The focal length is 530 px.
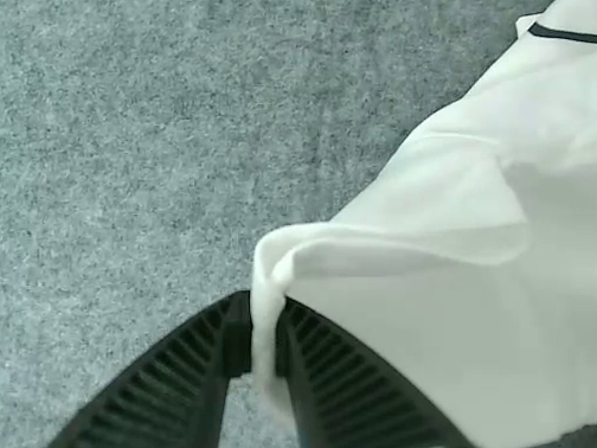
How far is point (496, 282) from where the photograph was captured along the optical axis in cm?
16.8

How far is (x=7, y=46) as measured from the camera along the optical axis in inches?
10.93

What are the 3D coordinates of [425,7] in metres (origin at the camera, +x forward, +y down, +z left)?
(0.228, -0.092, -0.054)

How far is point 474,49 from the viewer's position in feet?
0.732

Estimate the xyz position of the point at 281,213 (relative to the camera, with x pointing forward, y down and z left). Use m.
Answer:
(0.238, -0.005, 0.008)

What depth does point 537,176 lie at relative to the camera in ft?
0.559

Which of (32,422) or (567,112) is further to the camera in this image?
(32,422)

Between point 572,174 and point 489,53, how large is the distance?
0.076m

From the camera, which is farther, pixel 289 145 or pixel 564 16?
pixel 289 145

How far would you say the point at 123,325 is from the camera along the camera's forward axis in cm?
25.5

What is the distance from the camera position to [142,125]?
0.844ft

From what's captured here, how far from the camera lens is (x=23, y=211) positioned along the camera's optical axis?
27.1 cm

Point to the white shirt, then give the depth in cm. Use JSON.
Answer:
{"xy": [482, 286], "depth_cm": 16.7}

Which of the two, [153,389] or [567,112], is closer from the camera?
[153,389]

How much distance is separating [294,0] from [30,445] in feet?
0.814

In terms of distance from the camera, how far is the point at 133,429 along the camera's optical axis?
8.5 centimetres

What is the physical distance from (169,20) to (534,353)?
213 millimetres

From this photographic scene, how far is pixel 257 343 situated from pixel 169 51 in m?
0.179
